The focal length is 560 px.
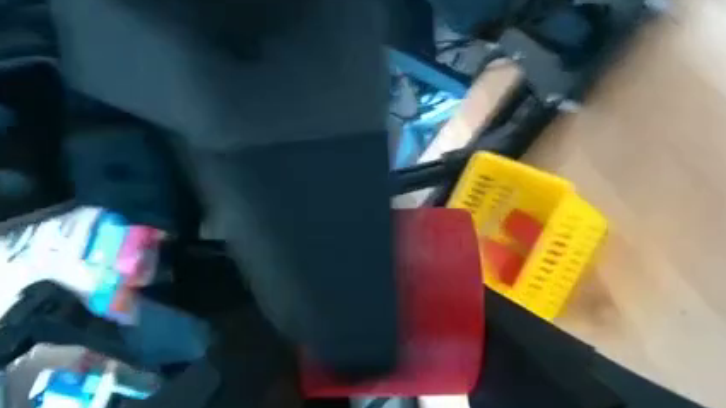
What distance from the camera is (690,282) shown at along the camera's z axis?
0.34 m

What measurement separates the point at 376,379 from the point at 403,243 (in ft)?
0.07

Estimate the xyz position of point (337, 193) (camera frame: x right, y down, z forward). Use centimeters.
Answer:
(-0.4, -0.1, 7.8)

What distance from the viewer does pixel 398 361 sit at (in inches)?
3.34

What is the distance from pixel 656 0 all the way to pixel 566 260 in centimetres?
23.4

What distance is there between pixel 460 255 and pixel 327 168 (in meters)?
0.03

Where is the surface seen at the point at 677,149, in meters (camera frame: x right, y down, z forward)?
(0.217, -0.038, 0.393)

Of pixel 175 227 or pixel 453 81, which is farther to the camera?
pixel 453 81

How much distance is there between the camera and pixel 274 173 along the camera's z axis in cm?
7.6

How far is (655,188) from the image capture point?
39.8 centimetres

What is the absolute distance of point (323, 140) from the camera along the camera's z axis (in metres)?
0.08

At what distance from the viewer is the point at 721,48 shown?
1.295ft

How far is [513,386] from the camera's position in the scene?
0.257 ft

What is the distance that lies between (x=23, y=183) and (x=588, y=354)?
15.7 centimetres

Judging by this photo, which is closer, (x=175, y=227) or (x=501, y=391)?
(x=501, y=391)

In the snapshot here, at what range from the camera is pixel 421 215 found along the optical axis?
0.304 feet

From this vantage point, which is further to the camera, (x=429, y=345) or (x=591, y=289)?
(x=591, y=289)
